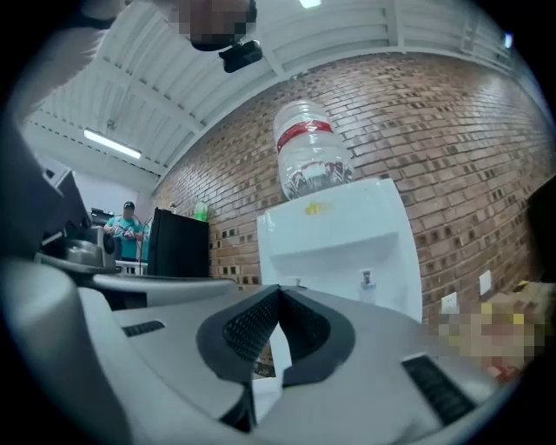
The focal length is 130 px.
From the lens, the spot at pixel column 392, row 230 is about 17 centimeters away.
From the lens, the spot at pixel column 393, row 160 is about 46 centimeters away.
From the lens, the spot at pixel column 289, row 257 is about 25 centimeters away.
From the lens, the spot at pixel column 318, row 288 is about 23 centimeters away.
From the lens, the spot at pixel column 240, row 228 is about 79 centimeters away.
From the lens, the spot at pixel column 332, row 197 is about 23 centimeters away.
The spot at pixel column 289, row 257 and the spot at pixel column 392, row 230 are 19 centimeters apart.
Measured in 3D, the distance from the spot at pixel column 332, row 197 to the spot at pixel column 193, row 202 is 133 centimeters.
